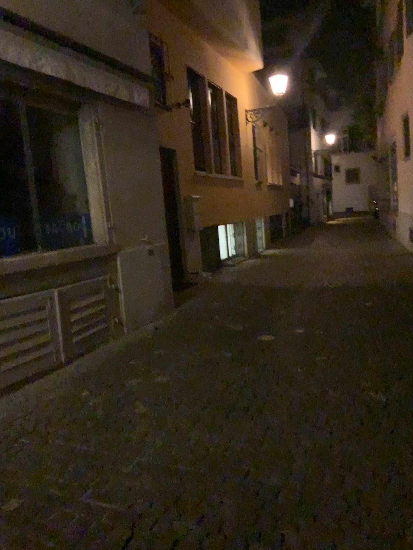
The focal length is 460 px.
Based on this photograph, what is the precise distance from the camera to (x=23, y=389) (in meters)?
3.85

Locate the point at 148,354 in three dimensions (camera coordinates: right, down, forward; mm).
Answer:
(-580, 870, 4652)

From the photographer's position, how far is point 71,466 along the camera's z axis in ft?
8.88

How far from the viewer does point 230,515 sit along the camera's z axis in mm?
2242

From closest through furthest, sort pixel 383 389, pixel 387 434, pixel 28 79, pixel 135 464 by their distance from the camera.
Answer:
1. pixel 135 464
2. pixel 387 434
3. pixel 383 389
4. pixel 28 79

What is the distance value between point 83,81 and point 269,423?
12.0ft

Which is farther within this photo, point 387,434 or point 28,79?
point 28,79

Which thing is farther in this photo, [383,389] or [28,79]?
[28,79]

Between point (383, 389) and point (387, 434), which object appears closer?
point (387, 434)

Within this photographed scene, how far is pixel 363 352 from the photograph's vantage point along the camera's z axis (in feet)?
14.1

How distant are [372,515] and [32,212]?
377cm

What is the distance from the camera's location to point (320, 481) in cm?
249

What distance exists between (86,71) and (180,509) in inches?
160

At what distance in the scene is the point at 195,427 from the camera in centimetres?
312

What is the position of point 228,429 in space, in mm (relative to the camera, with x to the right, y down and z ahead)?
(151, 1082, 3080)

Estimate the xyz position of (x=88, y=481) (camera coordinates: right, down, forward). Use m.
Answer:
(-0.66, 1.19, 2.56)

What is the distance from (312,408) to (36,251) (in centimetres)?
289

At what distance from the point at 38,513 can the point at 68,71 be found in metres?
3.76

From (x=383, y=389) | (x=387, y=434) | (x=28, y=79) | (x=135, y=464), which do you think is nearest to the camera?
(x=135, y=464)

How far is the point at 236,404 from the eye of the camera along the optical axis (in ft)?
11.4

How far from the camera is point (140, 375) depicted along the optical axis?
409cm

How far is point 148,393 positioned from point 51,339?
122 centimetres

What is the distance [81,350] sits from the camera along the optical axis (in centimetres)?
477
